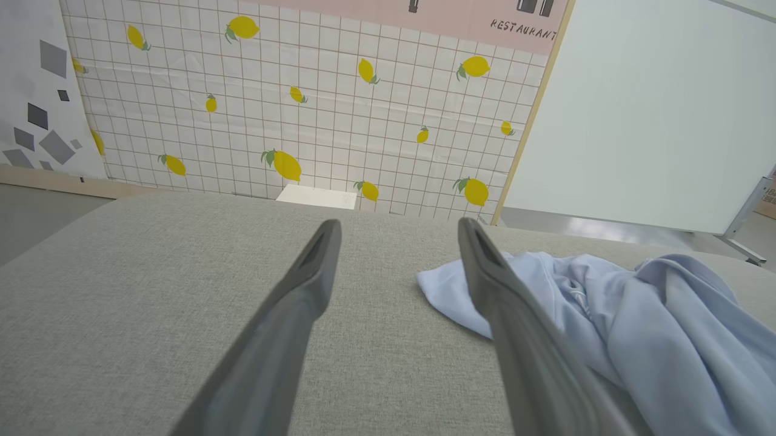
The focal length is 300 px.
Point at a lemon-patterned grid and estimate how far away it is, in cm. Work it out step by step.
Pixel: (300, 108)
Edges: (79, 80), (522, 130)
Apparent span = √((522 − 79)² + (130 − 80)²) = 446 px
True span ≈ 123.3 cm
Distance = focal length × true span ÷ apparent span = 300 × 123.3 ÷ 446 = 82.9 cm
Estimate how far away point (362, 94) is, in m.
0.79
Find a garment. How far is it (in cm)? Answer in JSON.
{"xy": [658, 329], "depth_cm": 19.9}
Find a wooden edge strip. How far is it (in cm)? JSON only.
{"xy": [497, 214], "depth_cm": 96.9}
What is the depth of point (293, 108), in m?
0.81
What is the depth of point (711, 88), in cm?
96.9
